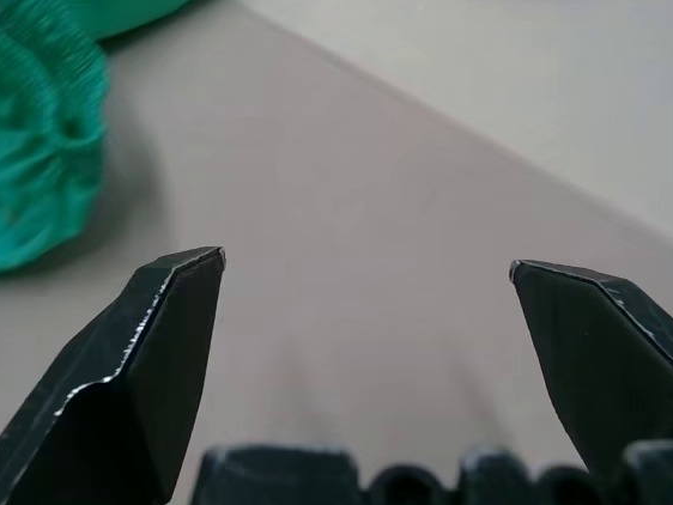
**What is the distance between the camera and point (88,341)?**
6 cm.

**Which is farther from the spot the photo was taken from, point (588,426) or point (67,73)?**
Point (67,73).

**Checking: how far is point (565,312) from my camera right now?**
8 cm.

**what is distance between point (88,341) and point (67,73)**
23 cm.

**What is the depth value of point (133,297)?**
7 cm.

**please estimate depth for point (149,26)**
35 cm.

